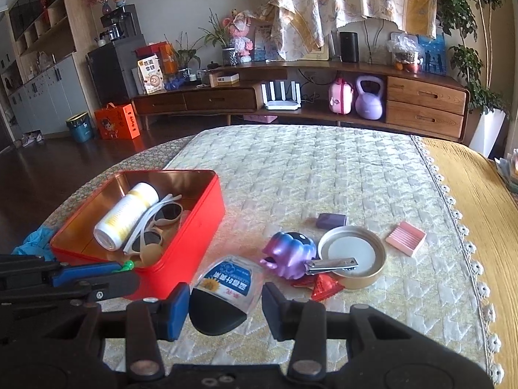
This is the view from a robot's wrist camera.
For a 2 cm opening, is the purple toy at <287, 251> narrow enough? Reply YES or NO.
NO
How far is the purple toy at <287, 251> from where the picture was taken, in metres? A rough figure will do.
Roughly 0.26 m from the viewpoint.
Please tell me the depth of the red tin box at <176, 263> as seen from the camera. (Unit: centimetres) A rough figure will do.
Roughly 27 cm.
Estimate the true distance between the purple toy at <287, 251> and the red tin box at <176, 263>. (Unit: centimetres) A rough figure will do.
That's roughly 11 cm.
